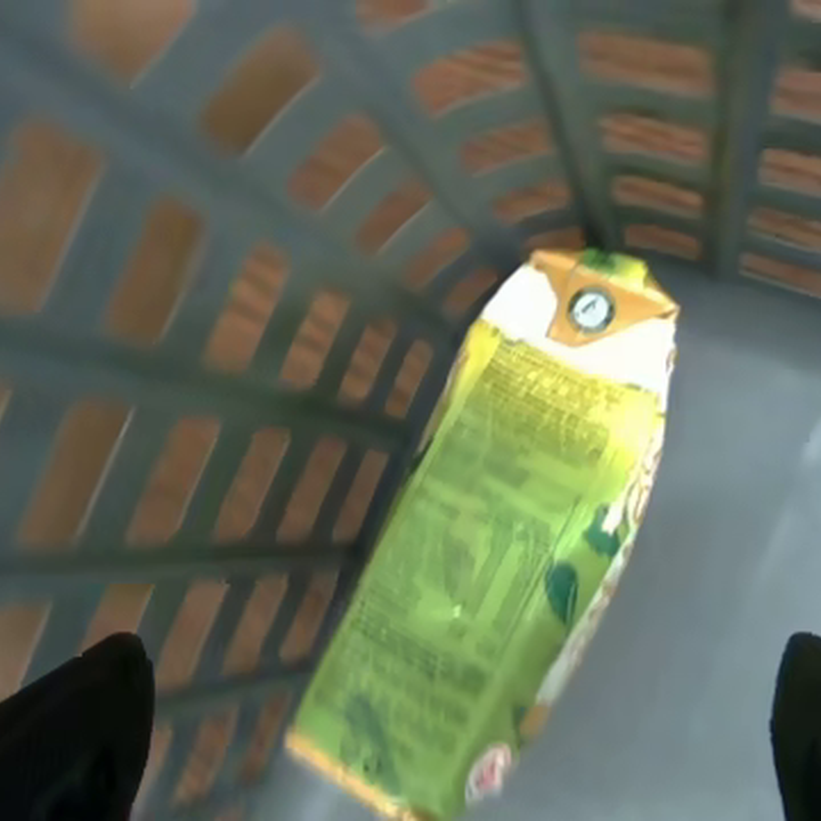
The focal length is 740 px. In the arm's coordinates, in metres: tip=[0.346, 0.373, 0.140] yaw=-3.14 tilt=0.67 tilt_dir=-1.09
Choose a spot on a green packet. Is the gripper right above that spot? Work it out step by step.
Green packet: pixel (489, 578)
Spot straight below the gripper: (565, 600)
Error right in the image ~ -0.017 m
Error up in the image ~ 0.005 m
Image right, in the arm's axes = (cos(yaw), sin(yaw)) = (cos(-3.14), sin(-3.14)) = (-1.000, -0.002)
Image up, in the arm's axes = (-sin(yaw), cos(yaw)) = (0.002, -1.000)
Move = error right * image right + error up * image up = -0.017 * (-1.000, -0.002) + 0.005 * (0.002, -1.000) = (0.017, -0.005) m
Target = tip + move = (0.346, 0.373) + (0.017, -0.005) = (0.363, 0.368) m
Distance to move = sqrt(0.017**2 + (-0.005)**2) = 0.018 m
Lined up (within 0.02 m)? 0.018 < 0.02, so yes
